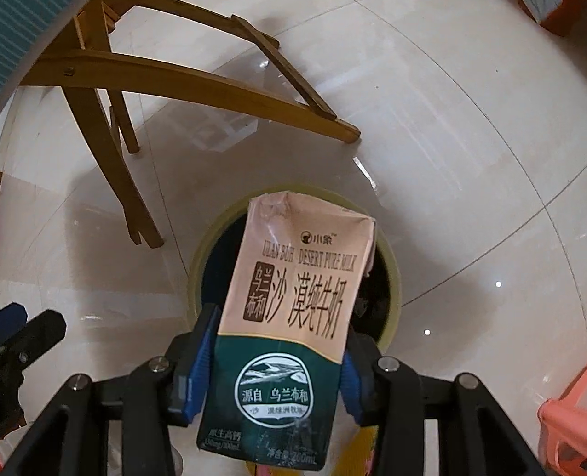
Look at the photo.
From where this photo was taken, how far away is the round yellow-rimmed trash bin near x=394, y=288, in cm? The depth is 25.7 centimeters.
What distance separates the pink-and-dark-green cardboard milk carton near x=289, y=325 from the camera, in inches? That's 3.6 inches.
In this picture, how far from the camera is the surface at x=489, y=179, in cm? It's about 45.6 centimeters away.
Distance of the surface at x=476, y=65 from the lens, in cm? Depth: 48.8 centimeters.
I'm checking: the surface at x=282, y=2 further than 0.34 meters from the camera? Yes
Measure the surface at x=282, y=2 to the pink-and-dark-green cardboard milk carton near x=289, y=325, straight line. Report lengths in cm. About 99.1 centimeters.
